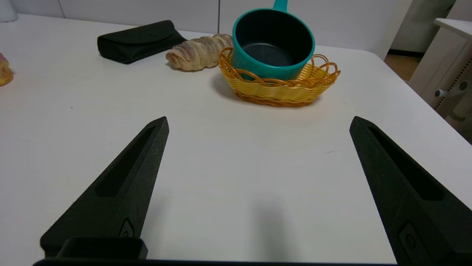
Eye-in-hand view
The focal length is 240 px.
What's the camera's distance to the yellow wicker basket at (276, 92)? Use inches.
13.4 in
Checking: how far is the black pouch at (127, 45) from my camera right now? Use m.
0.436 m
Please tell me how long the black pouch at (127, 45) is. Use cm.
16.8 cm
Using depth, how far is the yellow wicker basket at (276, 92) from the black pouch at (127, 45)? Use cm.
29.4 cm
